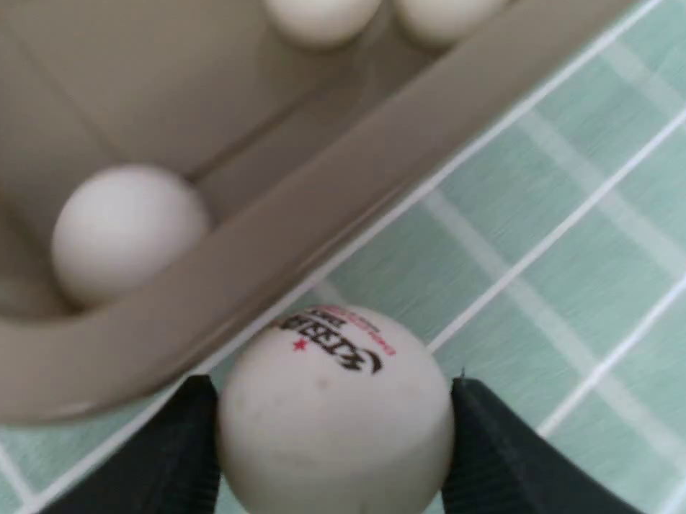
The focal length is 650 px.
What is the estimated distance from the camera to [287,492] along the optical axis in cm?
9.5

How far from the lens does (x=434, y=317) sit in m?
0.196

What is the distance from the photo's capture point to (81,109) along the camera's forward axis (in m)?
0.197

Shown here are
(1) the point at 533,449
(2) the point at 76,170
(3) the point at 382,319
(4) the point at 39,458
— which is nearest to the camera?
(1) the point at 533,449

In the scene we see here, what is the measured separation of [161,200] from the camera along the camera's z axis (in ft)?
0.506

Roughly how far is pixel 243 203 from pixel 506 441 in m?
0.123

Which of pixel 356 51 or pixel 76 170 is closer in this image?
pixel 76 170

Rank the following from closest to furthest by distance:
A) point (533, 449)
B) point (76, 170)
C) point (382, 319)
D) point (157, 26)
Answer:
point (533, 449) → point (382, 319) → point (76, 170) → point (157, 26)

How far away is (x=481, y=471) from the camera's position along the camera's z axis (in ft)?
0.316

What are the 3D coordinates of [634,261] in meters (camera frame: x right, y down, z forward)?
(0.093, 0.002, 0.213)

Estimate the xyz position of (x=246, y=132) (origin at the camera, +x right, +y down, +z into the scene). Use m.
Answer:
(-0.030, -0.039, 0.203)

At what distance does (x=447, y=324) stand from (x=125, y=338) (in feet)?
0.403

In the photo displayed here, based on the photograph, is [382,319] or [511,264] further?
[511,264]

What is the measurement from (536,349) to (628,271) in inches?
1.68

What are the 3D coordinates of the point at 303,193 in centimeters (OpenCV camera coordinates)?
(-0.6, -1.0, 10.0)

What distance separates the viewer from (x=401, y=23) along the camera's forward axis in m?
0.221

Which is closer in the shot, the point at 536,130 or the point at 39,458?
the point at 39,458

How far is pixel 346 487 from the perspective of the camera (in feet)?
0.307

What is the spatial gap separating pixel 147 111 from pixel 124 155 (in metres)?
0.017

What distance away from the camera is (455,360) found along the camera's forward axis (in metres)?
0.192

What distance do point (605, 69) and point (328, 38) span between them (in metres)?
0.101

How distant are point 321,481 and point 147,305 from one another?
36mm

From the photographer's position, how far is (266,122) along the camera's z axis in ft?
0.674
